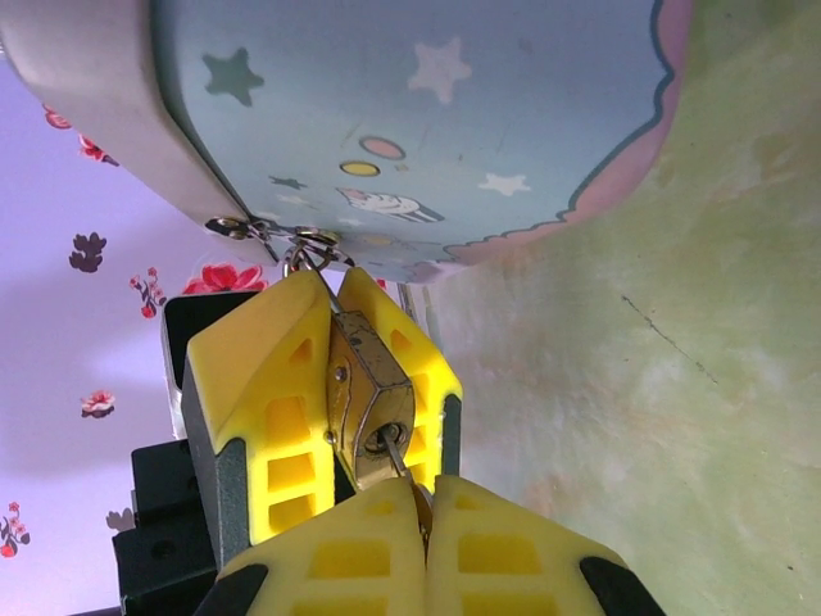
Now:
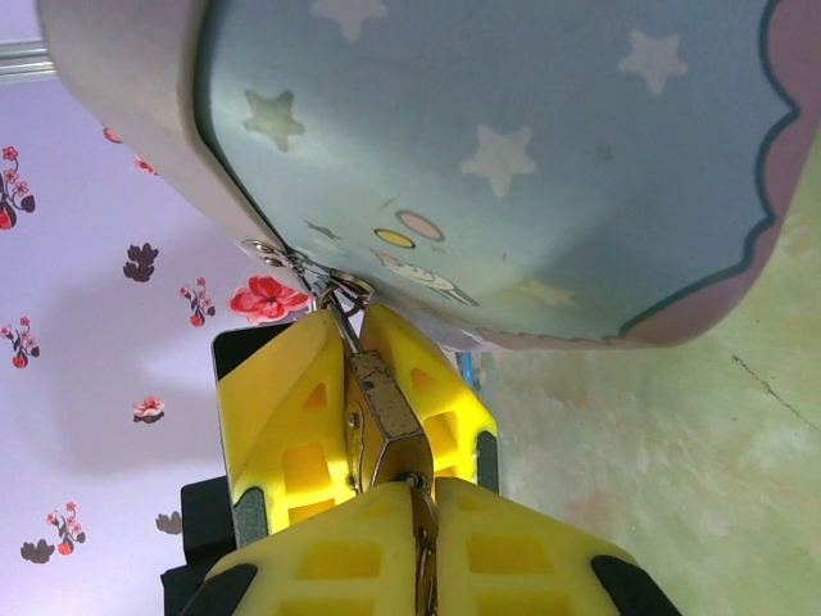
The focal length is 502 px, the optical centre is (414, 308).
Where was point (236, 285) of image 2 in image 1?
[189, 275]
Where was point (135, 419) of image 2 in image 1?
[83, 414]
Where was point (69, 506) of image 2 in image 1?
[13, 506]
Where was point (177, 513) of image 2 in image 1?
[128, 507]
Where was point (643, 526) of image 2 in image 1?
[562, 484]
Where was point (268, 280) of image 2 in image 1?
[223, 269]
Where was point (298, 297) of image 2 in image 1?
[255, 284]
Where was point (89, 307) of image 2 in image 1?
[32, 299]
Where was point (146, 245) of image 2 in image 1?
[94, 235]
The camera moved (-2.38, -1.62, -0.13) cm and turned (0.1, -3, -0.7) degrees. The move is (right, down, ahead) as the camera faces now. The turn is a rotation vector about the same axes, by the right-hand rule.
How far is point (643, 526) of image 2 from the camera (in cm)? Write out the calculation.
In image 1: (562, 484)
Lens distortion: small
Corrected for the turn = (562, 484) rotated by (-0.1, 3, 0.7) degrees = (589, 490)
Parallax in x = 589 - 643 = -54 px
Pixels from centre = 589 - 414 = 175 px
Depth = (focal length × move right - pixels from centre × move ahead) / parallax = (502 × (-2.38) - 175 × (-0.13)) / (-54) = (-1194.76 - (-22.75)) / (-54) = -1172.01 / (-54) = 21.7 cm
